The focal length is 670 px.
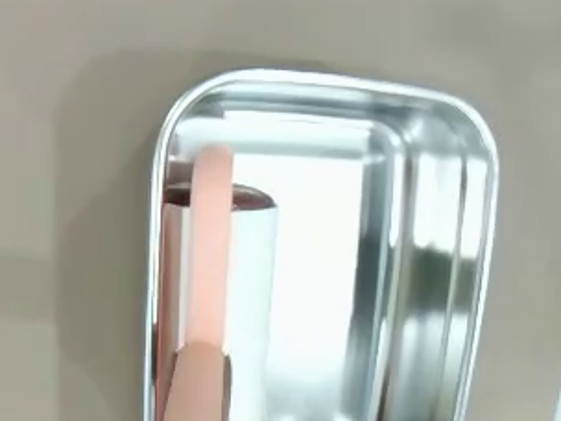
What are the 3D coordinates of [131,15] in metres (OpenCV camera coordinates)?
(-0.054, -0.075, 0.243)

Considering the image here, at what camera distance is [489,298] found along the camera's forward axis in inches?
12.63

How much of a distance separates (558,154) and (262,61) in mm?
163

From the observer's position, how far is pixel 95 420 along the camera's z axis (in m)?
0.257

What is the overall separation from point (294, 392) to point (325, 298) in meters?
0.044

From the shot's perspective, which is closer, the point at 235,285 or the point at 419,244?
the point at 235,285

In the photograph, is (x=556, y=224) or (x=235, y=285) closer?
(x=235, y=285)

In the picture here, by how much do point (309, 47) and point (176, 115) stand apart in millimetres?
93

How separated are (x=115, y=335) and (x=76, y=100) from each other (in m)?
0.093

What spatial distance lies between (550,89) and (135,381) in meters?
0.242

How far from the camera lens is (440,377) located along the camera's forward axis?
26.1 centimetres

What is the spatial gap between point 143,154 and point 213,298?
0.086 metres

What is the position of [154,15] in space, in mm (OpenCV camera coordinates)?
(-46, -75, 246)

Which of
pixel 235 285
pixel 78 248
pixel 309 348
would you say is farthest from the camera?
pixel 309 348

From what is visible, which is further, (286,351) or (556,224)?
(556,224)

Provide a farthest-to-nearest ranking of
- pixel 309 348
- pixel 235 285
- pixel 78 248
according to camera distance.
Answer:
pixel 309 348 > pixel 78 248 > pixel 235 285

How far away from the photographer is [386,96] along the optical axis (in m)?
0.230

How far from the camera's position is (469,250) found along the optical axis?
0.822ft

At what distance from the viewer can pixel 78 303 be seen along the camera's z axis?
24.9cm

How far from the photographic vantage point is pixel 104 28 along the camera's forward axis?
24.0cm

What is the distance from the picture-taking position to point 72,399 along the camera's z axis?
0.253 meters

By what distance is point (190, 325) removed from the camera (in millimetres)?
183

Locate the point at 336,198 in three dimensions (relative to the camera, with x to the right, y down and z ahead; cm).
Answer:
(2.4, -0.5, 28.2)
